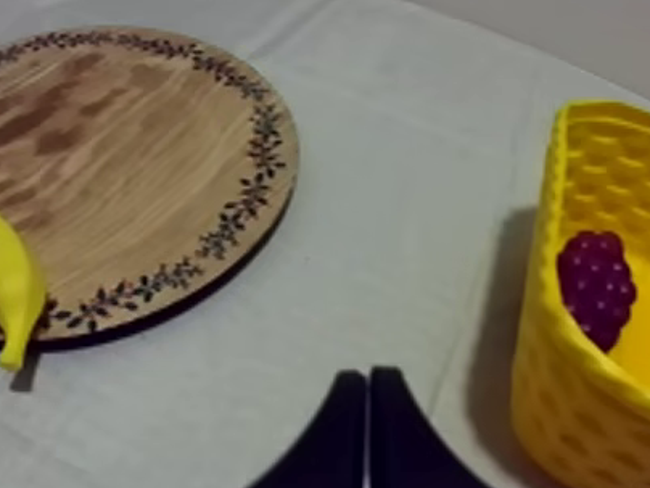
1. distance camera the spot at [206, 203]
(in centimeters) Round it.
36 centimetres
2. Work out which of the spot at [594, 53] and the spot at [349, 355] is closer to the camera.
the spot at [349, 355]
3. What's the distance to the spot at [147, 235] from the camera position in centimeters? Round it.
34 centimetres
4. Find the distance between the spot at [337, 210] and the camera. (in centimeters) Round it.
38 centimetres
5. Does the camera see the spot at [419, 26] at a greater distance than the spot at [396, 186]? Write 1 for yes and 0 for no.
1
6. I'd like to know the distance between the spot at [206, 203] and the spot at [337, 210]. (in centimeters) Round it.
8 centimetres
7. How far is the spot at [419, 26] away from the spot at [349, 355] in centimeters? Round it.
38 centimetres
